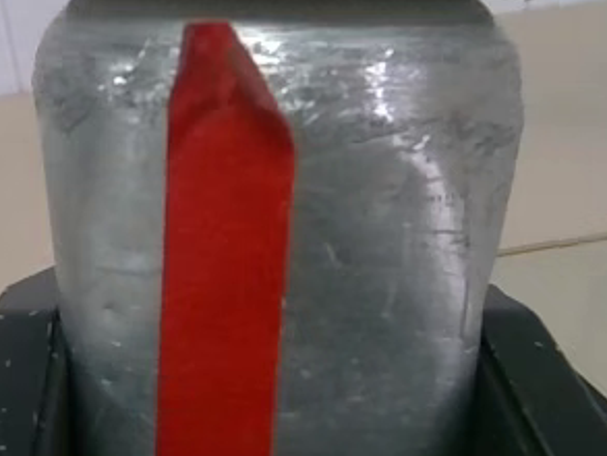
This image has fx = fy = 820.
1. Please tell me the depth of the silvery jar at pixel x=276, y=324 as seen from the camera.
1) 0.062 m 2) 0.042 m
1
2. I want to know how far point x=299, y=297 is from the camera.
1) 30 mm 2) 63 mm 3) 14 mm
2
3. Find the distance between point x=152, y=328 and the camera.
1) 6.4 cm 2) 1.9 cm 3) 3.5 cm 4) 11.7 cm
1
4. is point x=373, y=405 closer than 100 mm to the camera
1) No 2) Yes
2
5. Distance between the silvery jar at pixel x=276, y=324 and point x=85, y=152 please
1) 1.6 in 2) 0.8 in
2
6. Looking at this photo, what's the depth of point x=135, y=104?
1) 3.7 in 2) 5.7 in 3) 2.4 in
3
